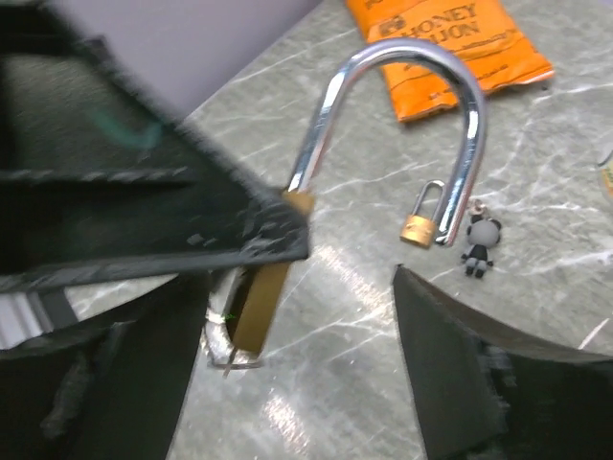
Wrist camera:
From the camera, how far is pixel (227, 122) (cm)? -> 49.8 centimeters.
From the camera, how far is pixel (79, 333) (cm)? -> 8.0 centimeters.
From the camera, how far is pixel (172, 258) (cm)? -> 9.3 centimeters.
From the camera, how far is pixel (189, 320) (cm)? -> 12.4 centimeters.
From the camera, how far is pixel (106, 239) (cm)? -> 8.9 centimeters.
